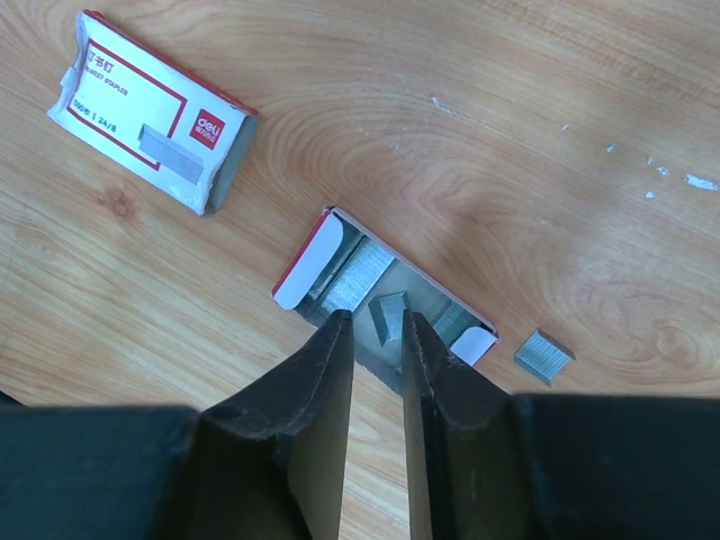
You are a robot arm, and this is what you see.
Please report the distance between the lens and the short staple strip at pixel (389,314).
Approximately 16.4 cm.

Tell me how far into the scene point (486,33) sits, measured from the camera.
Estimated at 14.0 cm.

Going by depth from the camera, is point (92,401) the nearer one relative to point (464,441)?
No

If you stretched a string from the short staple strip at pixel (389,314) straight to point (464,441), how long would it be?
Somewhere around 12.2 cm.

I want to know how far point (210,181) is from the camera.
Around 16.3 cm.

